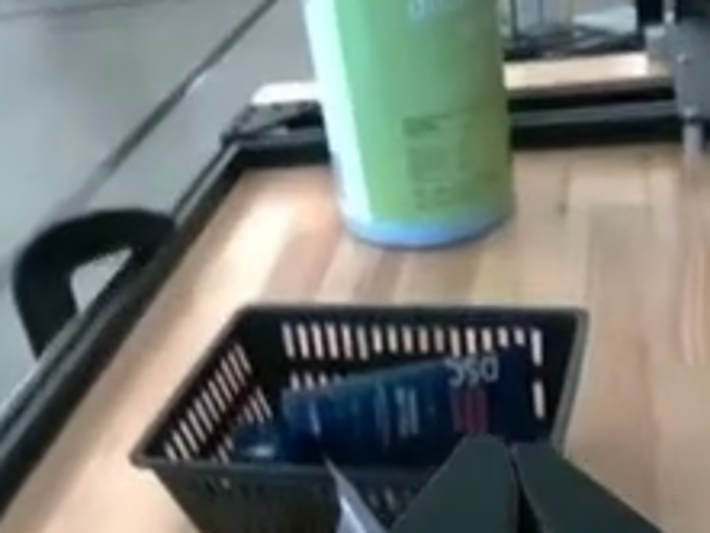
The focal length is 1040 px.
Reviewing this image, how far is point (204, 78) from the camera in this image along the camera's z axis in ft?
13.28

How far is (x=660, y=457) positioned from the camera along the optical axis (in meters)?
0.41

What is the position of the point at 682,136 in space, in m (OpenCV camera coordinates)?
(0.216, -0.085, 0.679)

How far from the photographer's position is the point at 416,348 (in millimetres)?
443

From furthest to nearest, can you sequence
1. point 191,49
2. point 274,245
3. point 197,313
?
1. point 191,49
2. point 274,245
3. point 197,313

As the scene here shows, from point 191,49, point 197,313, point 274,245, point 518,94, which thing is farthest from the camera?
point 191,49

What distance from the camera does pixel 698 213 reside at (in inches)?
23.03

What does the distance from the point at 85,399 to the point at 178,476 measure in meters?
0.16

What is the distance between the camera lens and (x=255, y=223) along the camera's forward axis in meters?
0.68

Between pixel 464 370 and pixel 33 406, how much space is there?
21.4 centimetres

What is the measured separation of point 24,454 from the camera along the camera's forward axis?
474mm

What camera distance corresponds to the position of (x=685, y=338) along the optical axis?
0.48 meters

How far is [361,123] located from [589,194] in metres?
0.15

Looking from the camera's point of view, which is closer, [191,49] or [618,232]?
[618,232]

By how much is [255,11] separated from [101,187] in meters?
1.85

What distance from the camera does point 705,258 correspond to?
54.0cm

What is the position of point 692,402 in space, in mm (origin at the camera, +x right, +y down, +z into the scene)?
(144, 58, 435)

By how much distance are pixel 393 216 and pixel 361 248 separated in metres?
0.03

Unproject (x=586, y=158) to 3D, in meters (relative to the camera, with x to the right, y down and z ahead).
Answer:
(0.152, -0.070, 0.681)

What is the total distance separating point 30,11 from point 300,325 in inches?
208.63

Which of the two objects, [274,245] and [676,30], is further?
[676,30]

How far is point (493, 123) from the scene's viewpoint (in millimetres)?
591
